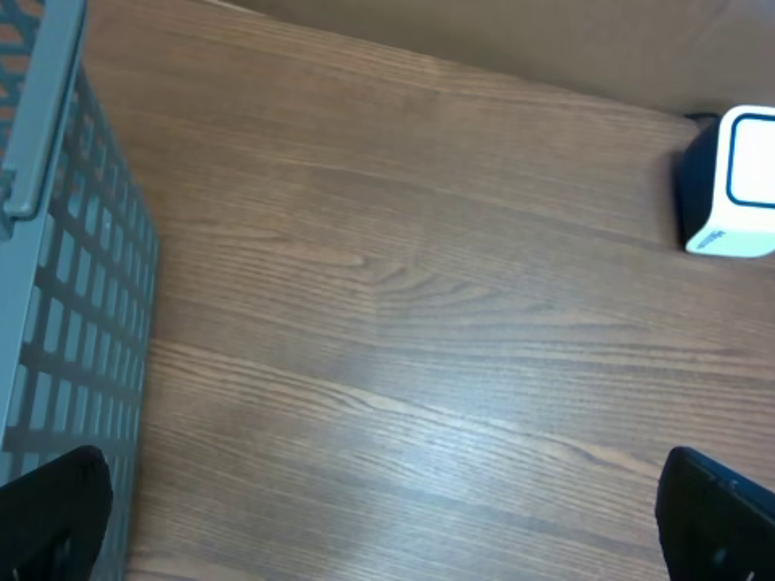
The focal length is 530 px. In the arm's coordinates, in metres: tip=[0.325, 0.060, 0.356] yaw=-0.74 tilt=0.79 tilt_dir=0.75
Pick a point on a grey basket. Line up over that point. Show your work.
Grey basket: at (8, 242)
Going straight down, the gripper lands at: (335, 475)
Offset right in the image ≈ -0.138 m
Offset up in the image ≈ 0.087 m
Image right, in the arm's axes = (cos(yaw), sin(yaw)) = (cos(-0.74), sin(-0.74)) = (0.738, -0.674)
Image up, in the arm's axes = (-sin(yaw), cos(yaw)) = (0.674, 0.738)
Move = offset right × image right + offset up × image up = -0.138 × (0.738, -0.674) + 0.087 × (0.674, 0.738) = (-0.043, 0.157) m
Goal = tip + move = (0.325, 0.060) + (-0.043, 0.157) = (0.282, 0.217) m
Distance to move = √((-0.043)² + 0.157²) = 0.163 m
Already lined up (within 0.02 m)? 0.163 ≥ 0.02, so no
